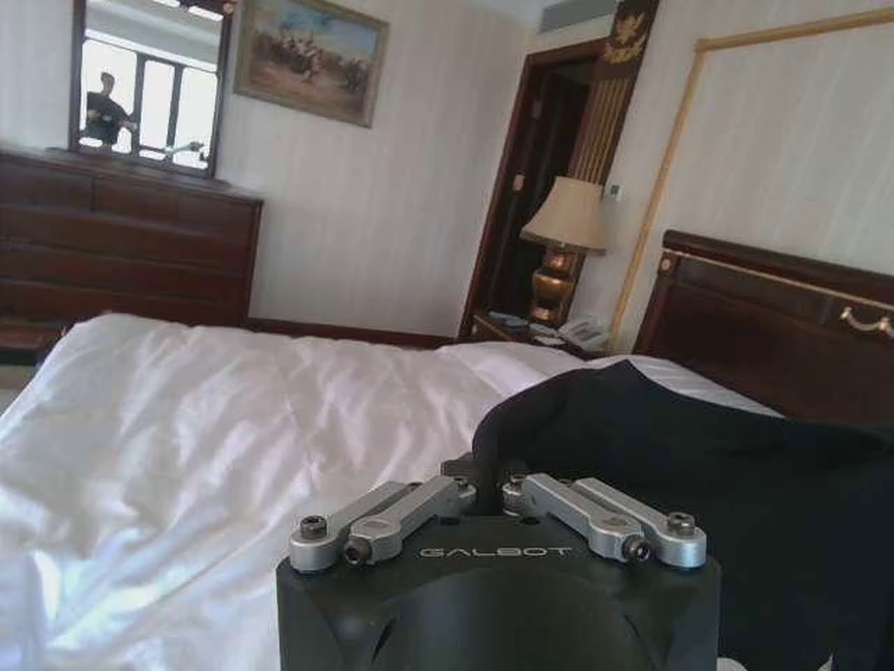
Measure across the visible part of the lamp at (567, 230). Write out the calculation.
Physical size ≈ 56.2 cm
Edge pixels: (533, 288), (596, 185)
Size in the image = √((596 - 533)² + (288 - 185)²) = 121 px
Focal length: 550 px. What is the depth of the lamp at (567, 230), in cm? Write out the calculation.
Distance from the camera = focal length · physical size / size in the image = 550 · 56.2 / 121 = 255.5 cm
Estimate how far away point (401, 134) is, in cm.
343.7
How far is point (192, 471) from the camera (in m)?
0.883
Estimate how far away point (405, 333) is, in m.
3.908
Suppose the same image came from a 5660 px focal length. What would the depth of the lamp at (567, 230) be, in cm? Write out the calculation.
Distance from the camera = focal length · physical size / size in the image = 5660 · 56.2 / 121 = 2628.9 cm
